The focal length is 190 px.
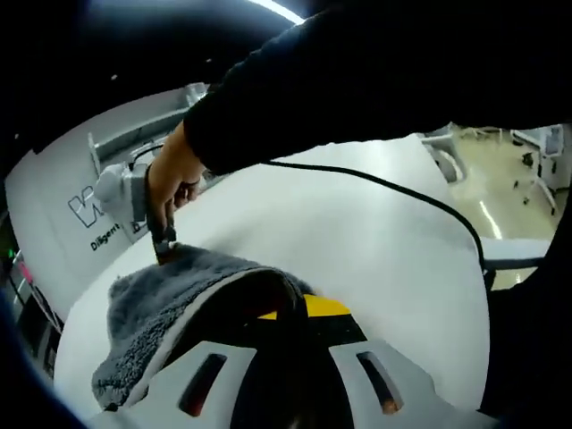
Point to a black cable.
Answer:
(398, 189)

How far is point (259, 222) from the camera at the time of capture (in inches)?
11.80

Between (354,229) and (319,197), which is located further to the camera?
(319,197)

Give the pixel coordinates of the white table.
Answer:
(340, 240)

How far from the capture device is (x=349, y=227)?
19.4 cm

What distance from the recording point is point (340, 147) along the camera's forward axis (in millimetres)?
610

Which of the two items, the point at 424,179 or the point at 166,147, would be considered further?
the point at 424,179

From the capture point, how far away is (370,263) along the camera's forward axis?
0.460 feet

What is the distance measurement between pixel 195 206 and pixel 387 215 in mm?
763

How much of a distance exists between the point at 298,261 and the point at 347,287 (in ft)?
0.20

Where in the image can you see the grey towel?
(152, 313)

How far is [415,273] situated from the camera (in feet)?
0.36

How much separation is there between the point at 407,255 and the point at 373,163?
0.26 m

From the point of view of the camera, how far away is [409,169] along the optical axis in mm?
251

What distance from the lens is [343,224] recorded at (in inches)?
7.98

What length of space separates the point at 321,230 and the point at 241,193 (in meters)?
0.41

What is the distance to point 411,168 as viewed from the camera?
249mm

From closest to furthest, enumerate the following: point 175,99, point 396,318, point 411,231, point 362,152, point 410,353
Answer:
point 410,353
point 396,318
point 411,231
point 362,152
point 175,99

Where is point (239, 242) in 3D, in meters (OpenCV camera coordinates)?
(-0.071, 0.041, 0.267)

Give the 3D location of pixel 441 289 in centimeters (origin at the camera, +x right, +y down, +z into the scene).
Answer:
(10.1, 5.0, 8.9)
